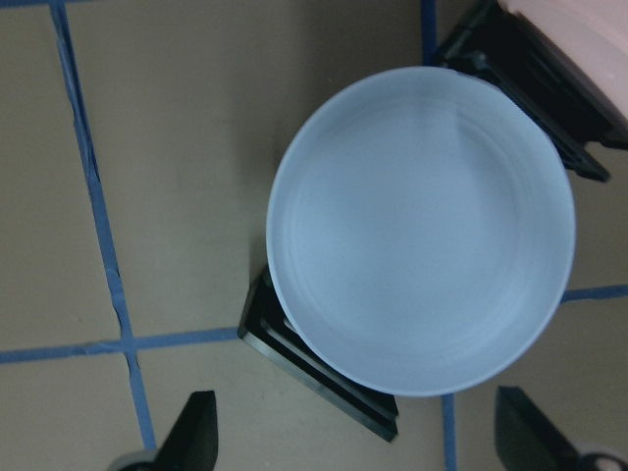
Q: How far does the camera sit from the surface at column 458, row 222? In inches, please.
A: The surface at column 458, row 222 sits about 11.4 inches away.
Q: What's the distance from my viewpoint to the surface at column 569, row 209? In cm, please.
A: I'd say 26.3 centimetres.
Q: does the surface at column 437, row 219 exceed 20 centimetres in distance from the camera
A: yes
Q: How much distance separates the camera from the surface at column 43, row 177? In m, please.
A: 0.296 metres.
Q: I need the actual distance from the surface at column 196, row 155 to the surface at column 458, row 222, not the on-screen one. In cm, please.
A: 17.2 centimetres or so.
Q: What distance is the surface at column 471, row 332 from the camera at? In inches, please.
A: Around 11.7 inches.
